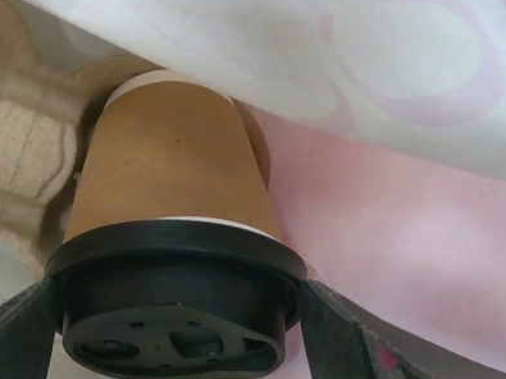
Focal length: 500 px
<question>How far must the fingertips go to be at the black lid?</question>
<answer>0.021 m</answer>
